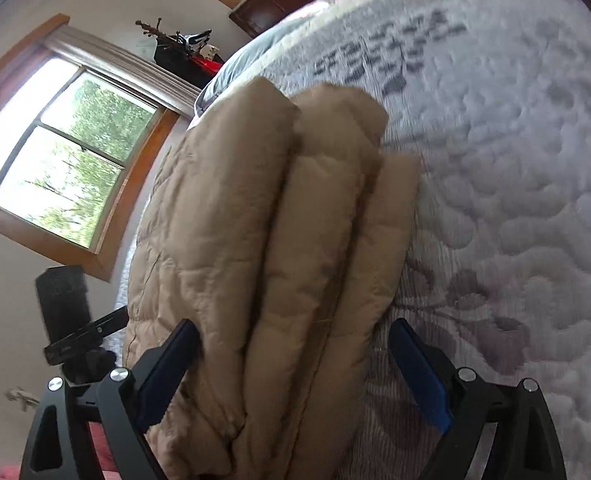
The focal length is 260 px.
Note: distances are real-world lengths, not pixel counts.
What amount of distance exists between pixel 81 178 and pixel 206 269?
192.3 cm

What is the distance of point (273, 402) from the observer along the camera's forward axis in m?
0.083

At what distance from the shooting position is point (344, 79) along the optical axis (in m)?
0.215

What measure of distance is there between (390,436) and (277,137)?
0.440 feet

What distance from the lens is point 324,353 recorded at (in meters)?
0.097

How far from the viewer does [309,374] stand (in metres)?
0.094

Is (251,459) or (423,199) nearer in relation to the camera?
(251,459)

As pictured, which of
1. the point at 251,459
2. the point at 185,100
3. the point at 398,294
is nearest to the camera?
the point at 251,459

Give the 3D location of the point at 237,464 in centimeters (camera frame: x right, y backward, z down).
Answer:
(-2.5, -7.6, 9.5)

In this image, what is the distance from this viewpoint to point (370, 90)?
0.595 ft

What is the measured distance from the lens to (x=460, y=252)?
96 millimetres

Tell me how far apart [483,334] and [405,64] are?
0.205 meters

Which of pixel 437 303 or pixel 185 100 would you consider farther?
pixel 185 100

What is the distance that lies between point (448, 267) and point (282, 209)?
76 millimetres

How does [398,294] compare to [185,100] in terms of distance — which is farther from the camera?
[185,100]

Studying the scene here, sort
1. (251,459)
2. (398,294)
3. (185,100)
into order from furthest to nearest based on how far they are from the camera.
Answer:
(185,100) → (398,294) → (251,459)

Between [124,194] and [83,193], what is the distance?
326mm

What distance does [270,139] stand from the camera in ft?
0.306

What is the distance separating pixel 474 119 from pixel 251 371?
6.83 inches

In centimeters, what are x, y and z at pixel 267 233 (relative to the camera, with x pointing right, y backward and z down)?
(-1.0, -9.5, -0.2)

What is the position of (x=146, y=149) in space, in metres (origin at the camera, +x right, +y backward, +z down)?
(-1.110, -1.600, -0.691)

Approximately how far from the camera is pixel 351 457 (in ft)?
0.286

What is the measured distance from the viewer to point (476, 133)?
0.108 meters
